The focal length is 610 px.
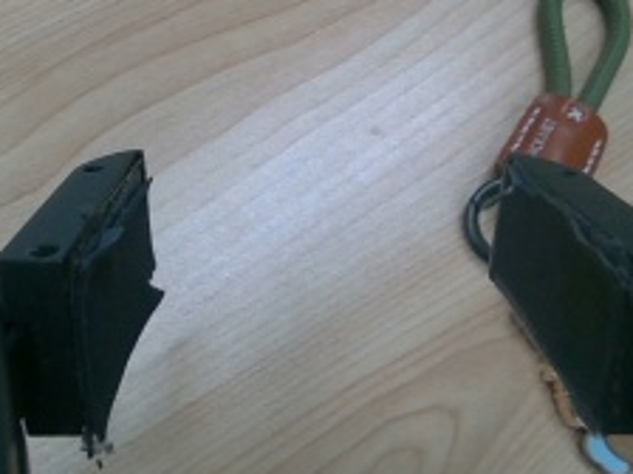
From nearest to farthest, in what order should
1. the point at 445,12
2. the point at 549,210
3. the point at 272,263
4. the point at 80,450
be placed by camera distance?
the point at 549,210, the point at 80,450, the point at 272,263, the point at 445,12

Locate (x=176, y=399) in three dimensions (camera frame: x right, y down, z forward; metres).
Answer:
(-0.035, 0.040, 0.152)

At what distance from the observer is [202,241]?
166 millimetres

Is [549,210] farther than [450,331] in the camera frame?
No

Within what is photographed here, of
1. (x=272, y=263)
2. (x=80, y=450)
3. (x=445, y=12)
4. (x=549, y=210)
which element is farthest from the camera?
(x=445, y=12)

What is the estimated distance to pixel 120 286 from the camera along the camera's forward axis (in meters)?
0.089

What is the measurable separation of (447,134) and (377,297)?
58 mm

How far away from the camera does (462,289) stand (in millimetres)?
174

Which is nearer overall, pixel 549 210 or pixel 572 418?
pixel 549 210

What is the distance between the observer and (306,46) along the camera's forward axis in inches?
7.59

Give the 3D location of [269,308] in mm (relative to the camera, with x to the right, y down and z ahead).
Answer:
(-13, 19, 163)

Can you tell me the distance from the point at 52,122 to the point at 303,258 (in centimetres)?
8.2

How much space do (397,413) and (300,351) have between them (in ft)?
0.095

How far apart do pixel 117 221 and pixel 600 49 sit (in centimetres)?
18.9

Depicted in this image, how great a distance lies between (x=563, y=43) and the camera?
0.204 metres

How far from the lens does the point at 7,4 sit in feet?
0.590

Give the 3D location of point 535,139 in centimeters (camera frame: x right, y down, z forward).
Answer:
(6.5, -2.9, 18.3)

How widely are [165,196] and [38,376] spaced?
0.317 feet

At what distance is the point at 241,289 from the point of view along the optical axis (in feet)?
0.537

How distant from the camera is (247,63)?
0.614ft

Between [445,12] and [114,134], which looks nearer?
[114,134]

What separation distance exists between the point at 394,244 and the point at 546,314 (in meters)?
0.081

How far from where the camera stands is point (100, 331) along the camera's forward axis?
0.269ft
